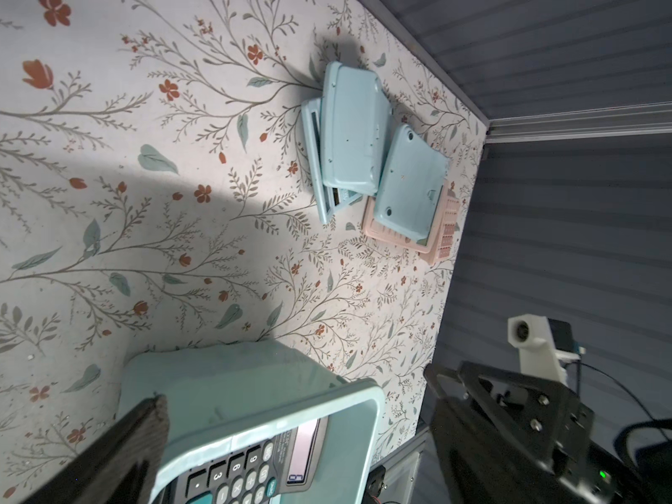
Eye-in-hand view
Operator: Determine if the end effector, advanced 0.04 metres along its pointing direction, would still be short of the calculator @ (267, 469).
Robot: yes
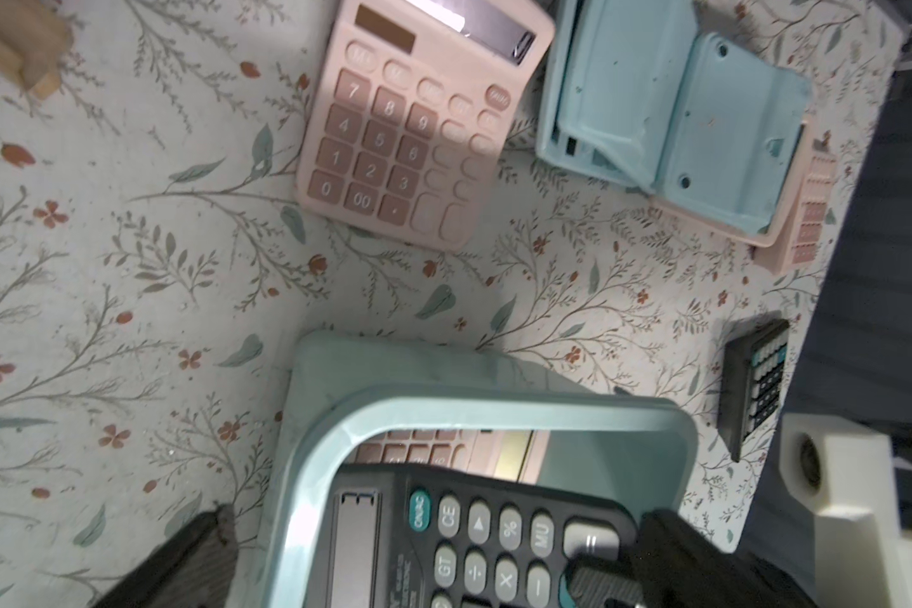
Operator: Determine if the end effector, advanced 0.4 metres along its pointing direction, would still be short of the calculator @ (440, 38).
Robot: no
